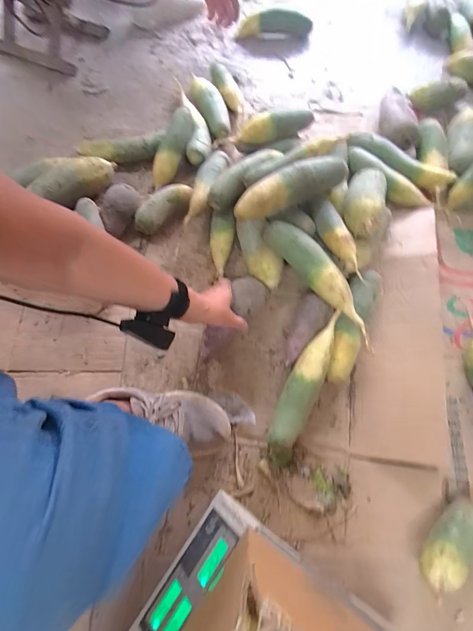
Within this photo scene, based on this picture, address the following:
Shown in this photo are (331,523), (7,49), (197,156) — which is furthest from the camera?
(7,49)

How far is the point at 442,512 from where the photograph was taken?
507 millimetres

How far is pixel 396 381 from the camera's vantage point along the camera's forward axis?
0.590 meters

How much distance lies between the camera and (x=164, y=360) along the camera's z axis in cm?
62.7

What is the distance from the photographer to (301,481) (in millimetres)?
539

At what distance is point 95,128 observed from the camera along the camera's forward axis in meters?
0.854

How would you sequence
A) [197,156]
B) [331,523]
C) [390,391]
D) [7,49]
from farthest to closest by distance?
[7,49]
[197,156]
[390,391]
[331,523]

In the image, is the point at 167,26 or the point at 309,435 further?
the point at 167,26

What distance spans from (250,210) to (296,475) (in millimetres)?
455

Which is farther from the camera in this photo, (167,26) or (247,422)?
(167,26)

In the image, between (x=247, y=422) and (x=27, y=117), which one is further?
(x=27, y=117)

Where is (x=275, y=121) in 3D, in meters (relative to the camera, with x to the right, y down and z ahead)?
(0.088, -0.435, 0.759)

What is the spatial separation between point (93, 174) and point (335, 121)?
0.596 m

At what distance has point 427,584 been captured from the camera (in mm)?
446

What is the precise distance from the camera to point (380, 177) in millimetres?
667

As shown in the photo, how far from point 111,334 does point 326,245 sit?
429mm

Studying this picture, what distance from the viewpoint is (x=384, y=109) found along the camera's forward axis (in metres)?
0.818

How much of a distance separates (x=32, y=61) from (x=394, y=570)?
1.390 metres

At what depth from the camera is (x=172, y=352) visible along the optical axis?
2.097ft

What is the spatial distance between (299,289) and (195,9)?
887 millimetres

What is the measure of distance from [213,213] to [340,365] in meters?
0.380

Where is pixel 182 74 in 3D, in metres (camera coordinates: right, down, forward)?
(-0.142, -0.632, 0.903)

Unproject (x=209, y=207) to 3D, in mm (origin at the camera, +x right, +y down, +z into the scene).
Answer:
(-53, -214, 672)
